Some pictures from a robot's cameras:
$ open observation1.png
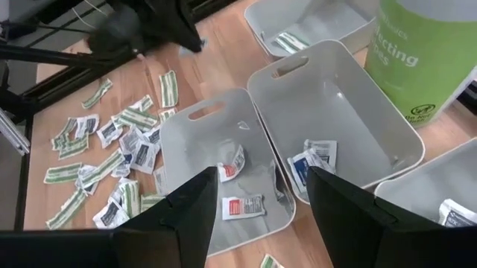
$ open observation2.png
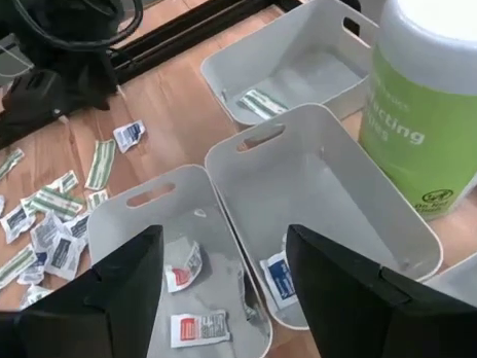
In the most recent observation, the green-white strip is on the left.
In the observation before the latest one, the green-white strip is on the left.
